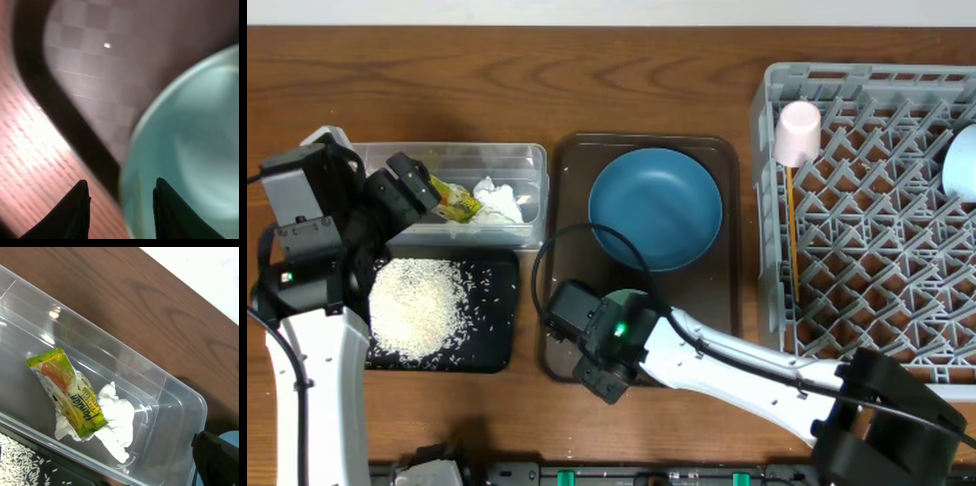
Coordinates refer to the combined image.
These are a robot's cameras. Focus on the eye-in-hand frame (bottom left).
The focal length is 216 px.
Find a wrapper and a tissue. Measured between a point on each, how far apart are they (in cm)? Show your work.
Wrapper: at (67, 396), depth ≈ 28.2 cm
Tissue: at (111, 423), depth ≈ 30.1 cm
Difference in the image plane ≈ 7.1 cm
Depth difference = 30.1 − 28.2 = 1.9 cm
Total distance = √(difference in the image plane² + depth difference²) = √(7.1² + 1.9²) = 7.3 cm
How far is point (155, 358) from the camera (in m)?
0.40
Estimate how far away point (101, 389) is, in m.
0.31
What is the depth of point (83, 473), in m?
0.29
